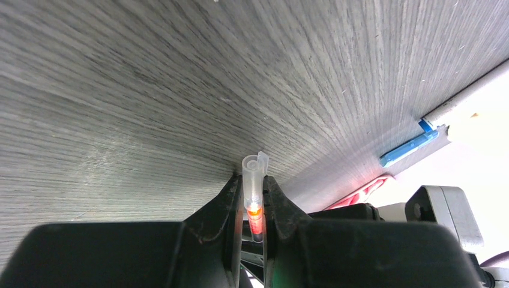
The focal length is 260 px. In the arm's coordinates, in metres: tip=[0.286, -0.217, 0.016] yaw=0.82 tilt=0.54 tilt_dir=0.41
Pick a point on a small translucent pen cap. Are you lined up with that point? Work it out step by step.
Small translucent pen cap: pixel (255, 162)
Where the gripper would land: (247, 171)
Gap right in the image ≈ 0.003 m
Gap up in the image ≈ 0.017 m
Image right, in the arm's axes = (cos(yaw), sin(yaw)) = (cos(0.82), sin(0.82)) = (0.682, 0.731)
Image up, in the arm's axes = (-sin(yaw), cos(yaw)) = (-0.731, 0.682)
Move = gap right × image right + gap up × image up = 0.003 × (0.682, 0.731) + 0.017 × (-0.731, 0.682) = (-0.010, 0.014) m
Goal = tip + move = (0.286, -0.217) + (-0.010, 0.014) = (0.276, -0.203) m
Length of the move = √((-0.010)² + 0.014²) = 0.017 m
Lined up (within 0.02 m)? 0.017 < 0.02, so yes
